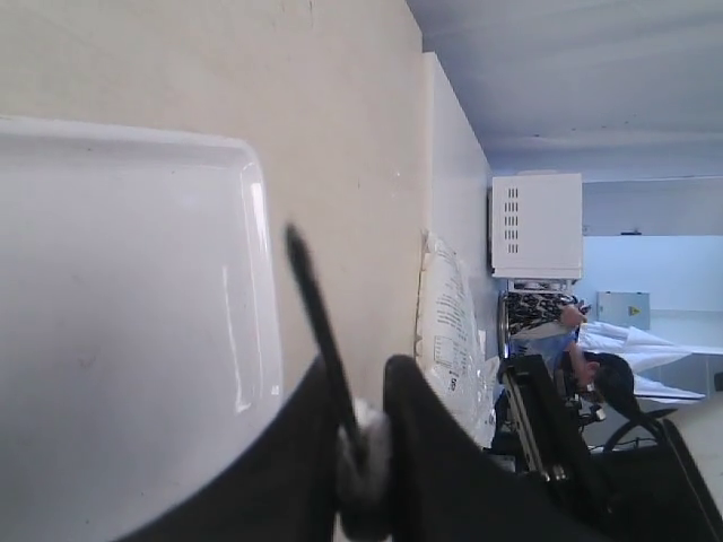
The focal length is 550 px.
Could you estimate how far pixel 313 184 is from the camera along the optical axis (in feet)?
1.565

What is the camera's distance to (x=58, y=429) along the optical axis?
0.226 m

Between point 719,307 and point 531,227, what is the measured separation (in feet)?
13.263

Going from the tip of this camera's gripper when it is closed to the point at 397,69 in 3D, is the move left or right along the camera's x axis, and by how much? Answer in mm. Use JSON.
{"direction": "right", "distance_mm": 49}

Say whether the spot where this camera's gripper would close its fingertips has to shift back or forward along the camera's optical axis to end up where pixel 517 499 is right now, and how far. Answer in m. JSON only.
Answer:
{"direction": "back", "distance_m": 0.051}

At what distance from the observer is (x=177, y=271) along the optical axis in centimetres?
29.9

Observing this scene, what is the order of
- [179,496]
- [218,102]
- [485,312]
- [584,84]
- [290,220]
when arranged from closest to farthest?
[179,496] < [218,102] < [290,220] < [584,84] < [485,312]

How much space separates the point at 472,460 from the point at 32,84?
0.224 m

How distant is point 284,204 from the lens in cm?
42.3

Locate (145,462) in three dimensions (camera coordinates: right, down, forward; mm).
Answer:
(-104, 105, 272)

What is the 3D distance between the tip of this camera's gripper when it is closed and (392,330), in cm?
58.2

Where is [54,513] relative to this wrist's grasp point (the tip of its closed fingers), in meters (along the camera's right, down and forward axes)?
(-0.123, 0.075, 0.103)

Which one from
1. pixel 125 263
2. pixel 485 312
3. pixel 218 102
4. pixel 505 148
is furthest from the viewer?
pixel 505 148

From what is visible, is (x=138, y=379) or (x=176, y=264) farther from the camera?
(x=176, y=264)

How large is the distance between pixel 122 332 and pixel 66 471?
6.1cm

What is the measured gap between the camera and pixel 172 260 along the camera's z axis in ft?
0.971

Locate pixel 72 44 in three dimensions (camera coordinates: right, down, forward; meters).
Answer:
(-0.122, -0.086, 0.240)

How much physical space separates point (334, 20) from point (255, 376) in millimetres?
350

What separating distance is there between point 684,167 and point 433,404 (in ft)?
6.573

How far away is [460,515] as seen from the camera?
63mm

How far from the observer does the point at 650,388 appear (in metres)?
3.673

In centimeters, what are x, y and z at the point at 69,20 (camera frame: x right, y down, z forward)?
(-12.3, -9.5, 23.9)

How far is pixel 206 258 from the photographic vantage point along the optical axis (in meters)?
0.324

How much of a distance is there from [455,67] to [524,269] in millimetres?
605

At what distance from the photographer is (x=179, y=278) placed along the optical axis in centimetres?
30.0

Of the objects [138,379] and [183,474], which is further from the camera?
[183,474]

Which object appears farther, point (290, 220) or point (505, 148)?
point (505, 148)
